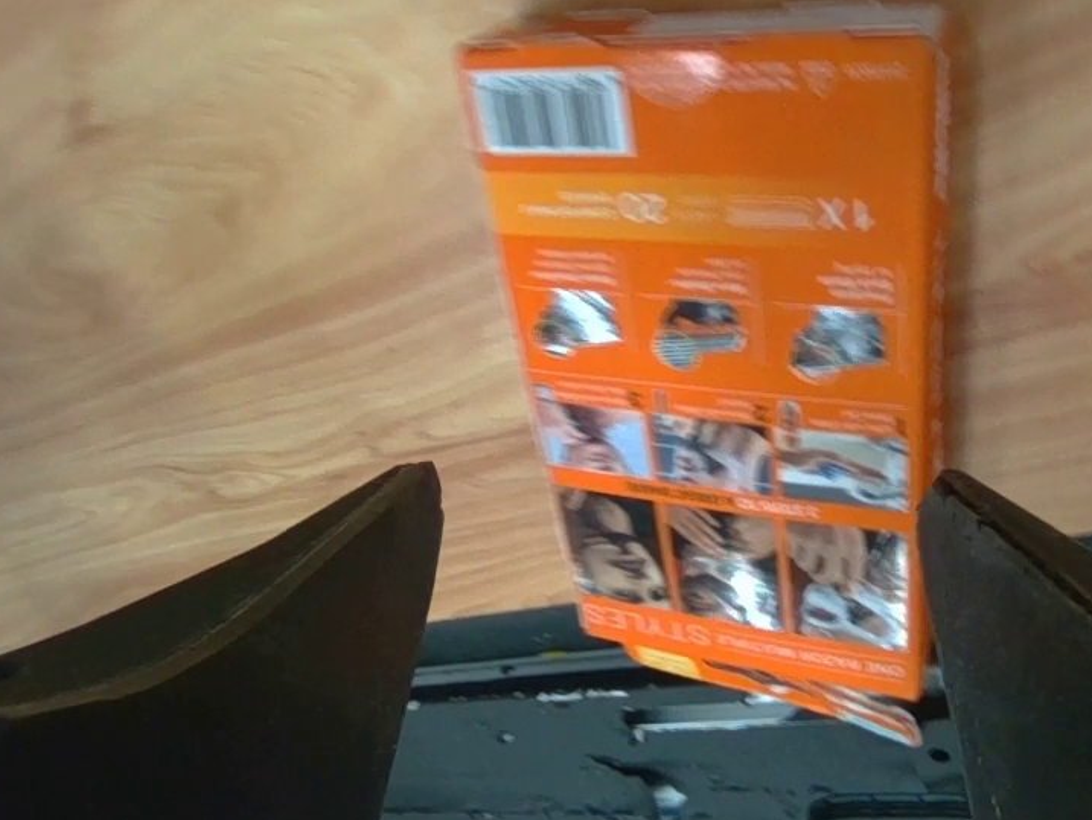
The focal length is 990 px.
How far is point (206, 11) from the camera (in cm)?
25.5
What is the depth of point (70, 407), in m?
0.38
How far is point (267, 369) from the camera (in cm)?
32.4
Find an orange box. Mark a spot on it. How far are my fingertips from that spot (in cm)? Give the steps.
Where the fingertips would meet: pixel (671, 486), depth ≈ 14.9 cm
Orange box: pixel (712, 145), depth ≈ 19.7 cm
Forward = object depth - fingertip depth = 19.7 - 14.9 = 4.8 cm
Right of the fingertips ≈ 0.8 cm
Down from the fingertips ≈ -6.3 cm
Total distance = √(forward² + right² + down²) = √(4.8² + 0.8² + (-6.3)²) = 8.0 cm
